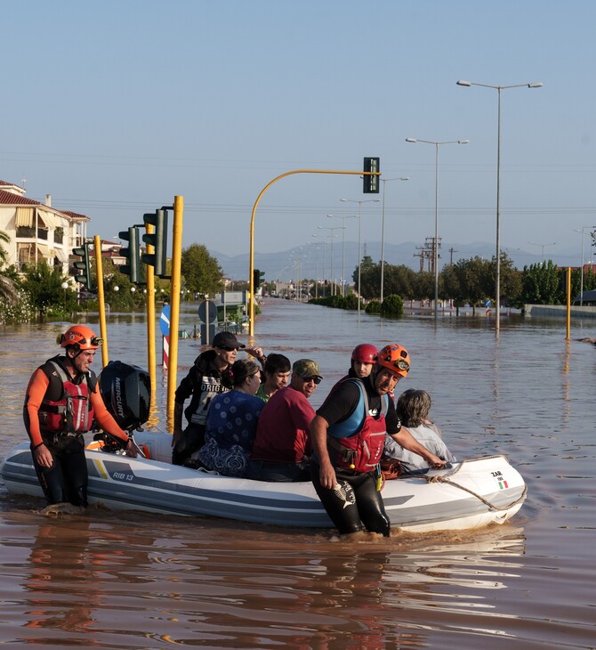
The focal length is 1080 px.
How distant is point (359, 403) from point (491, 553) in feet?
5.35

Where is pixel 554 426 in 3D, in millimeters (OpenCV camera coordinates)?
(3740, 1472, 15781)

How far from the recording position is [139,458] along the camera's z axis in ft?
29.2

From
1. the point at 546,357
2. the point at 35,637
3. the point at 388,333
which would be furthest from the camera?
the point at 388,333

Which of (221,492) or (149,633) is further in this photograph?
(221,492)

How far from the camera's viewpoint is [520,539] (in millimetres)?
8305

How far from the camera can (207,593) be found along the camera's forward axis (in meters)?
6.27

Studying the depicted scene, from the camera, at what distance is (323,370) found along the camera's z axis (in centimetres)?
2606

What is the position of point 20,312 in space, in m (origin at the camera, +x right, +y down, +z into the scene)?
(-14.39, -0.67, 56.22)

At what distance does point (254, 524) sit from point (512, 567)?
2.06 metres

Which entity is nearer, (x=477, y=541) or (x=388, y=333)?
(x=477, y=541)

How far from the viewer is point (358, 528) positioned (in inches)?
303

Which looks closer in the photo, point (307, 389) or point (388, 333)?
point (307, 389)

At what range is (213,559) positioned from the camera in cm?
727

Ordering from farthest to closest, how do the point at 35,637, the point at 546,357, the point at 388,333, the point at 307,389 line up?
the point at 388,333
the point at 546,357
the point at 307,389
the point at 35,637

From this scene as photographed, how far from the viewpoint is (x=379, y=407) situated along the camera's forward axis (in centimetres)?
724

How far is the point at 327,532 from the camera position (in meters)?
8.09

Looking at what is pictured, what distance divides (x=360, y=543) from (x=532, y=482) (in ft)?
12.2

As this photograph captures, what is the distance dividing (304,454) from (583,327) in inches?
2115

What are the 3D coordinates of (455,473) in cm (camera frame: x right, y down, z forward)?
(124, 116, 852)

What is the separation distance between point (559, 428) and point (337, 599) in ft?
32.2

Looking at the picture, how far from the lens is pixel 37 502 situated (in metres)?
9.27

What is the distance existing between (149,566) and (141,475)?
177cm
